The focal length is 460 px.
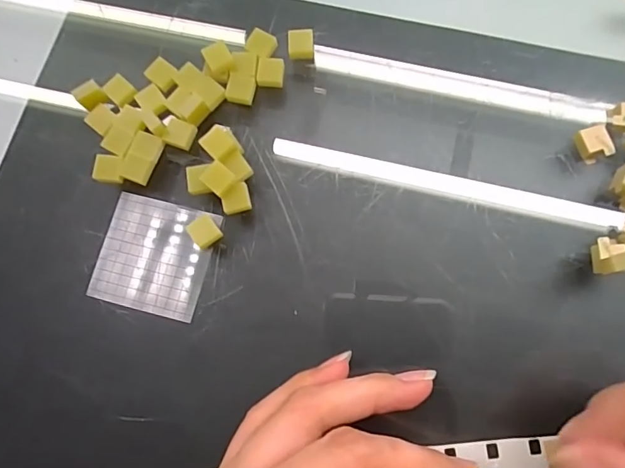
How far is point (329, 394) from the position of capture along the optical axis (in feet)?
0.48

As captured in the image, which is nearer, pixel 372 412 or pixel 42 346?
pixel 372 412

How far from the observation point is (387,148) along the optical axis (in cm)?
94.1

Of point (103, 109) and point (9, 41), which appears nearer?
point (103, 109)

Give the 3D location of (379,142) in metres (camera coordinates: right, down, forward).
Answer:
(0.140, -0.189, 0.940)

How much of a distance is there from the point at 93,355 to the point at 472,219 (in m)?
0.50

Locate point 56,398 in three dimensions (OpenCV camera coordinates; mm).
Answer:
(-192, 124, 352)

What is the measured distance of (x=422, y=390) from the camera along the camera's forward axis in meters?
0.15

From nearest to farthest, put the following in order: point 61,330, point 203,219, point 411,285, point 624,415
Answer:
point 624,415
point 203,219
point 61,330
point 411,285

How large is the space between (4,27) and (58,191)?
1.538ft

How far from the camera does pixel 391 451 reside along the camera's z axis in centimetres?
13.3

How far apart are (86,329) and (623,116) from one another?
15.42 inches

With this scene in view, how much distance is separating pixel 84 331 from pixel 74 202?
0.11 m

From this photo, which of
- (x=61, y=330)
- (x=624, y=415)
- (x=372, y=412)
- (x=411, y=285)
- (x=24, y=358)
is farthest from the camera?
(x=411, y=285)

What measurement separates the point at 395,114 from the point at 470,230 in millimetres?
369

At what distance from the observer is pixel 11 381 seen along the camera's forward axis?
1.025 feet

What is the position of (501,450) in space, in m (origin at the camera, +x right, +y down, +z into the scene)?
(0.066, 0.075, 0.156)

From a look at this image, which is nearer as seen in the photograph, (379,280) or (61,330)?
(61,330)

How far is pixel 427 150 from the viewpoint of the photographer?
92.2cm

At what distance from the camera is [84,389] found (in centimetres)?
37.7

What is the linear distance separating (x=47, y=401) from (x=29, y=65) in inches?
23.11

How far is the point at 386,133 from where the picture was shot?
3.061 feet

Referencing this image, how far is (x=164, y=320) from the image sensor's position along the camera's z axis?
466mm
